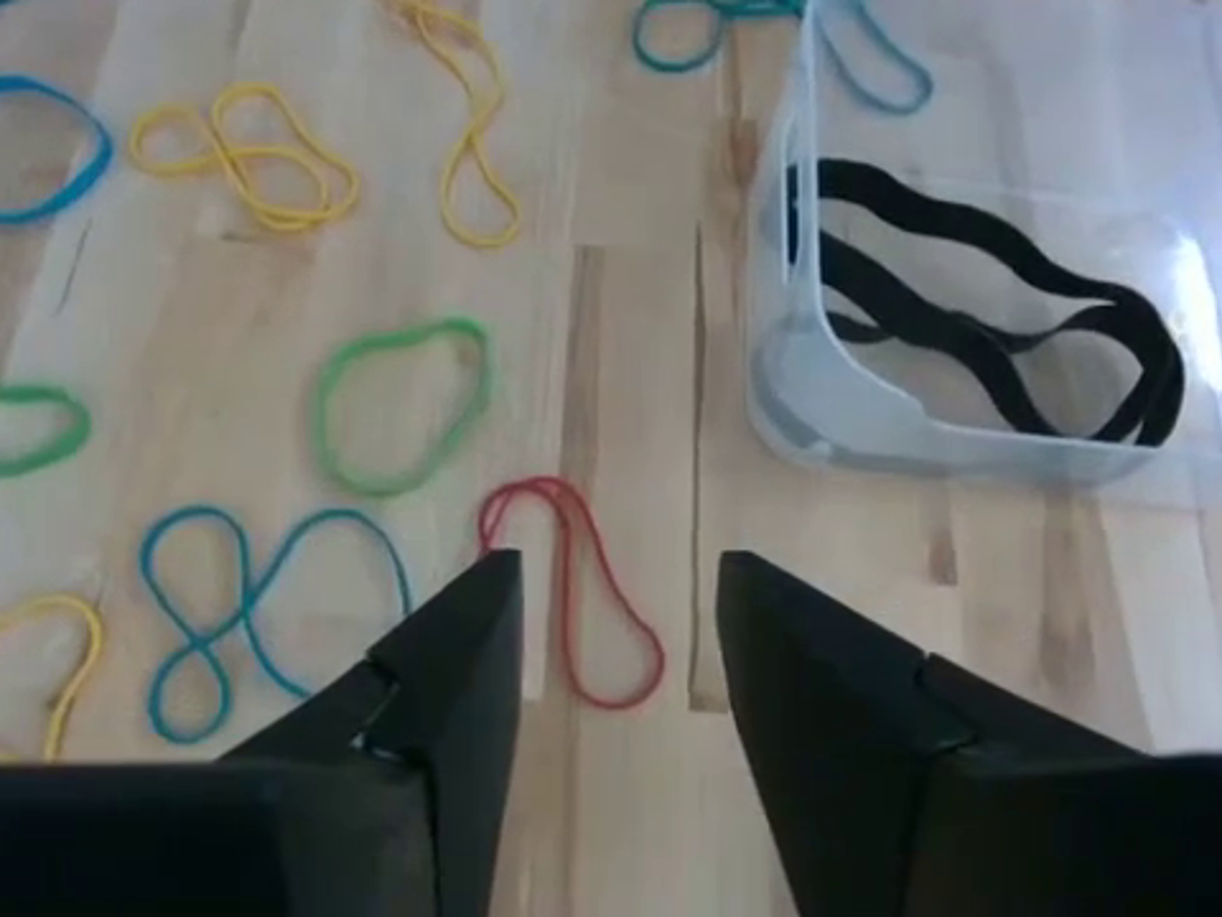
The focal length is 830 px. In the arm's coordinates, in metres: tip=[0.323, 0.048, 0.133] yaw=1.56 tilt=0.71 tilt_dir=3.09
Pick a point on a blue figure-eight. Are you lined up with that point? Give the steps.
Blue figure-eight: at (248, 599)
Where the gripper would land, going straight down: (578, 686)
Error right in the picture ≈ -0.098 m
Error up in the picture ≈ 0.023 m
Picture right, in the arm's axes = (cos(yaw), sin(yaw)) = (cos(1.56), sin(1.56)) = (0.011, 1.000)
Picture up, in the arm's axes = (-sin(yaw), cos(yaw)) = (-1.000, 0.011)
Move = error right × picture right + error up × picture up = -0.098 × (0.011, 1.000) + 0.023 × (-1.000, 0.011) = (-0.024, -0.098) m
Target = tip + move = (0.323, 0.048) + (-0.024, -0.098) = (0.299, -0.050) m
Distance to move = √((-0.024)² + (-0.098)²) = 0.101 m
Lined up (within 0.02 m)? 0.101 ≥ 0.02, so no
